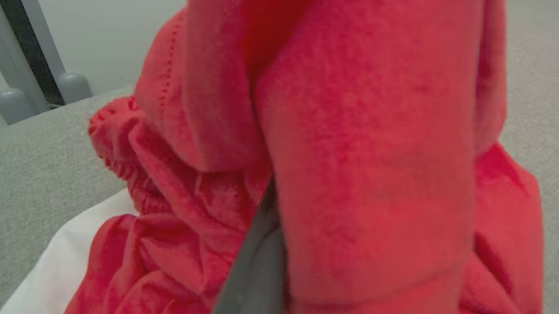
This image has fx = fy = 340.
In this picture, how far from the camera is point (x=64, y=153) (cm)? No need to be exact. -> Looking through the camera, point (x=64, y=153) is about 24 cm away.
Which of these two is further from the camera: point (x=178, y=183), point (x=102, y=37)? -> In this photo, of point (x=178, y=183) and point (x=102, y=37), the more distant one is point (x=102, y=37).
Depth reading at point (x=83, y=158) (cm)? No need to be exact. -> The picture puts point (x=83, y=158) at a depth of 23 cm.
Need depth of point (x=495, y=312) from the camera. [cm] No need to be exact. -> From the viewpoint of this photo, point (x=495, y=312) is 10 cm away.
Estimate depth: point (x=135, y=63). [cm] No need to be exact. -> The camera is separated from point (x=135, y=63) by 56 cm.
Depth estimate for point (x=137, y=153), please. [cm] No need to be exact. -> Point (x=137, y=153) lies at roughly 12 cm from the camera.
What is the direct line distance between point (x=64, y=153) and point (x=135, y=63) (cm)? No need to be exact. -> The vector from point (x=64, y=153) to point (x=135, y=63) has a length of 37 cm.
